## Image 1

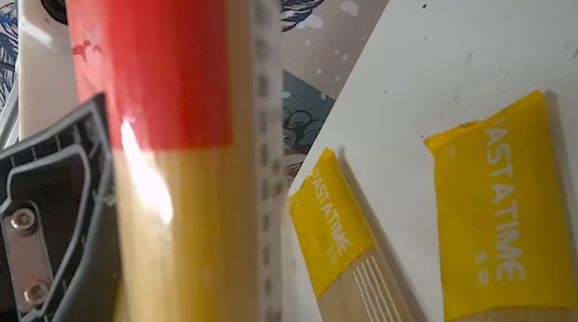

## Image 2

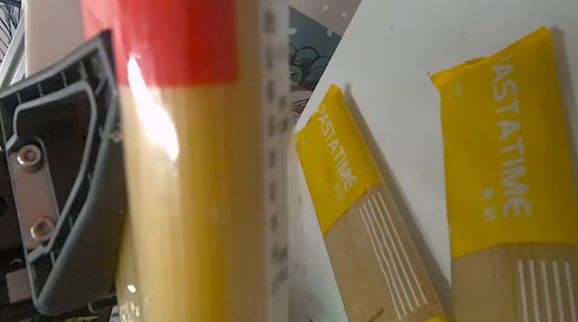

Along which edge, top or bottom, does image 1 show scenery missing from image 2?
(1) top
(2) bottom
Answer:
1
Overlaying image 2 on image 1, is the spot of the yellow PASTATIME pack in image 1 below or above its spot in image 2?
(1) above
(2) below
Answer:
2
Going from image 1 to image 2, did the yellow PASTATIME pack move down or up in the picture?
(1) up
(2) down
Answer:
1
